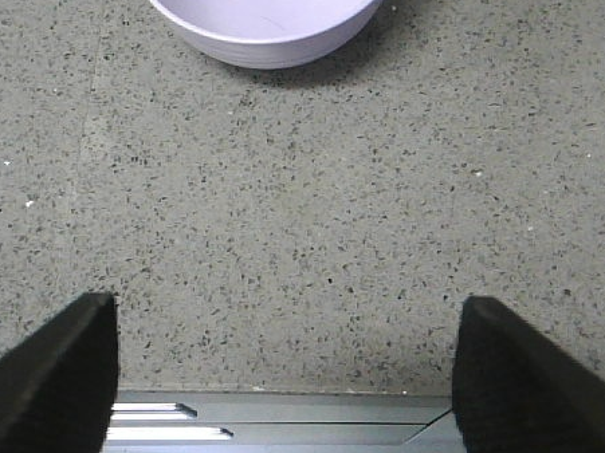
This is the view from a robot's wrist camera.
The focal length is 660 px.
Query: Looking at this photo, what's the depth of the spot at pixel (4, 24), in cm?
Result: 36.4 cm
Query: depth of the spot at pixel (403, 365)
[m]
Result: 0.288 m
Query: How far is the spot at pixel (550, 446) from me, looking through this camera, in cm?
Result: 8.7 cm
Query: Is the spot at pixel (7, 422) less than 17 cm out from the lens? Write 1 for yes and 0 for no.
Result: 1
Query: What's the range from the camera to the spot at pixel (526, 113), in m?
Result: 0.330 m
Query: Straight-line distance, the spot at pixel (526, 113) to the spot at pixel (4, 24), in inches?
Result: 11.2 in
